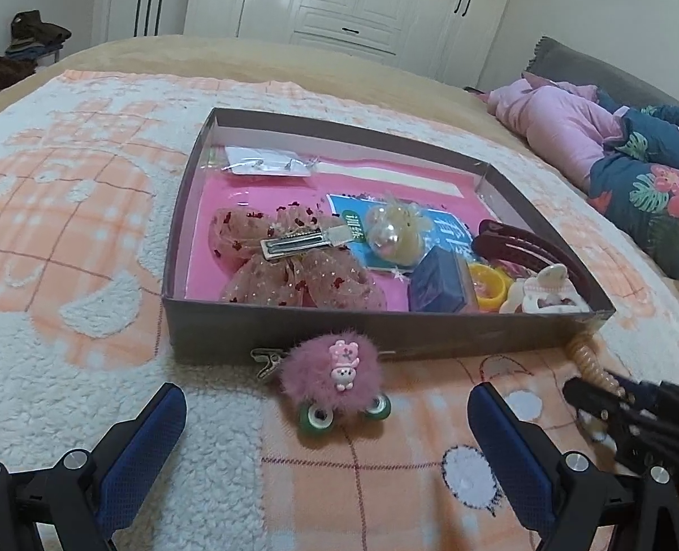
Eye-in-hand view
<question>i need the depth for the point at (323,456)
Use m. Tell me briefly.</question>
<answer>Looks like 0.116 m.</answer>
<question>What's the camera depth reading for the point at (168,501)? Use m. Tell me briefly.</question>
<answer>Maybe 0.087 m.</answer>
<question>When you look at this photo, can you tell me which of the two, the point at (250,40) or the point at (414,533), is positioned farther away from the camera that took it? Tell me briefly.</question>
<answer>The point at (250,40), by depth.</answer>
<question>Which lies at a shorter distance from the camera: the point at (504,509) or the point at (363,129)? Tell me briefly.</question>
<answer>Pretty sure it's the point at (504,509).</answer>
<question>please estimate depth for the point at (303,463)
Use m. Tell me briefly.</question>
<answer>Depth: 0.112 m.</answer>
